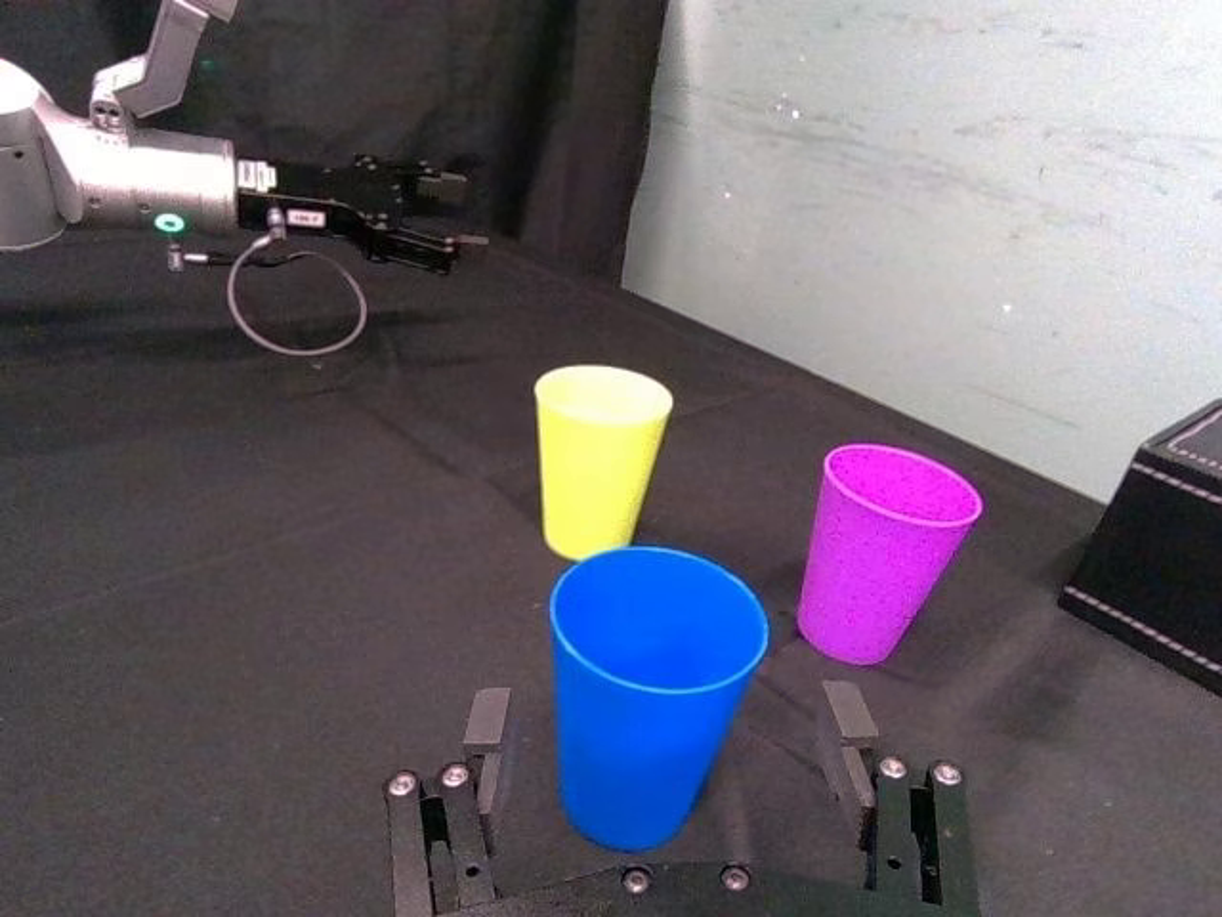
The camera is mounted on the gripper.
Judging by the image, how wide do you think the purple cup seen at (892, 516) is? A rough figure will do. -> Edge to edge, the purple cup seen at (892, 516) spans 2 inches.
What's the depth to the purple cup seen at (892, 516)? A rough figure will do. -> The purple cup seen at (892, 516) sits 11 inches from the camera.
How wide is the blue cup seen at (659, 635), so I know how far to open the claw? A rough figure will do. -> To fit around the blue cup seen at (659, 635), the fingers should spread 2 inches.
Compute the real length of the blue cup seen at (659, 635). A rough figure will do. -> Tip to tip, the blue cup seen at (659, 635) measures about 4 inches.
